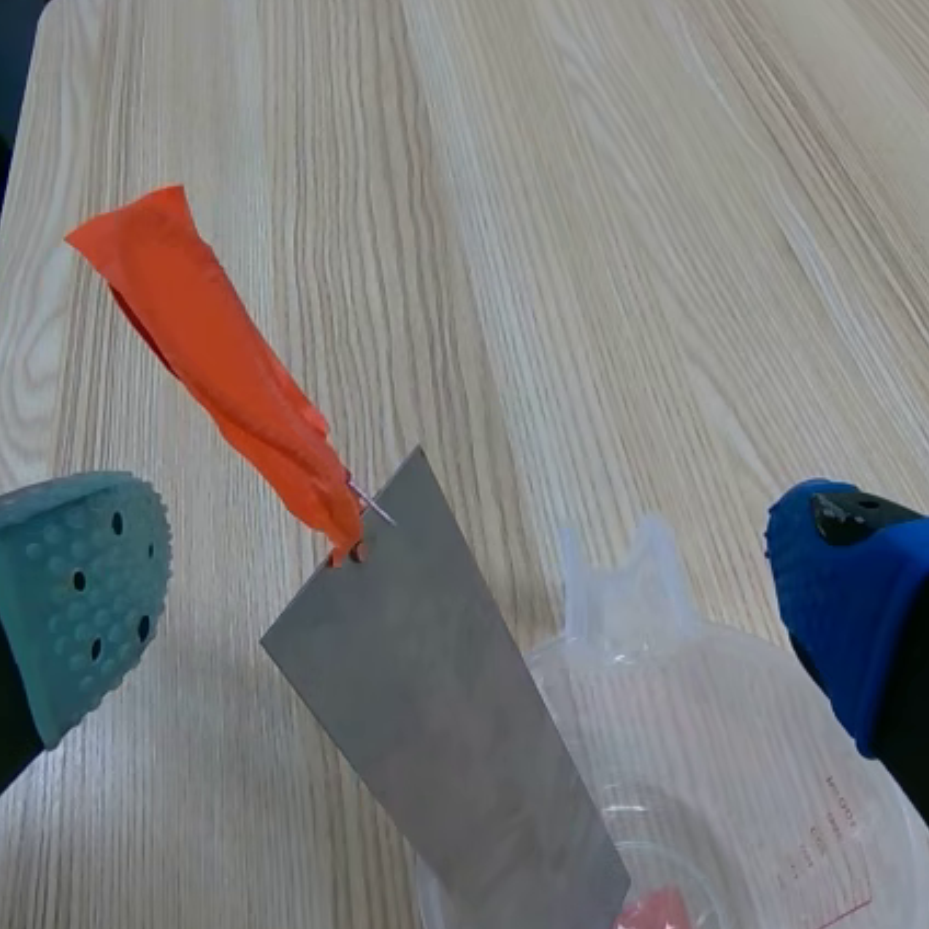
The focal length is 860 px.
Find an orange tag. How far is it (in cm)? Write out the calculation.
Pixel: (167, 279)
Endpoints: (120, 208), (360, 518)
Apparent size = √((360 − 120)² + (518 − 208)²) = 392 px
Physical size ≈ 5.0 cm
Depth = focal length × physical size ÷ apparent size = 860 × 5.0 ÷ 392 = 11.0 cm
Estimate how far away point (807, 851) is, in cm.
23.5
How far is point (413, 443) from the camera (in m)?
0.31
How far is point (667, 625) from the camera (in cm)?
27.3
